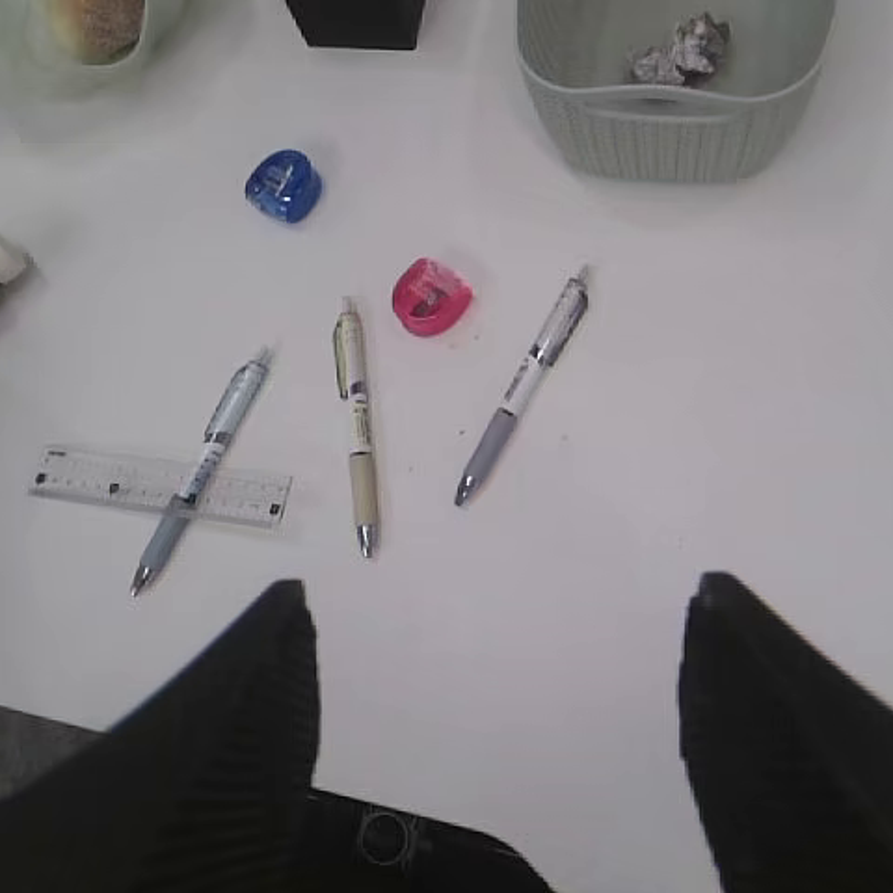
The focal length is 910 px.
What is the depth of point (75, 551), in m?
0.501
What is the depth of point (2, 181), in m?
0.590
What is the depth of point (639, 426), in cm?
47.0
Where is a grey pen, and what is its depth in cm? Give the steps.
Pixel: (244, 386)
Edge pixels: (138, 594), (262, 351)
Apparent size = sqrt((262 - 138)^2 + (594 - 351)^2) = 273 px
True size ≈ 14.7 cm
Depth = focal length * true size / apparent size = 910 * 14.7 / 273 = 49.0 cm
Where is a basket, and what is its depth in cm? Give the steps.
Pixel: (616, 129)
Edge pixels: (529, 91), (812, 91)
Apparent size = 812 - 529 = 283 px
True size ≈ 13.1 cm
Depth = focal length * true size / apparent size = 910 * 13.1 / 283 = 42.1 cm
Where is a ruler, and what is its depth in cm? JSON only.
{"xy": [86, 475], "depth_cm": 51.2}
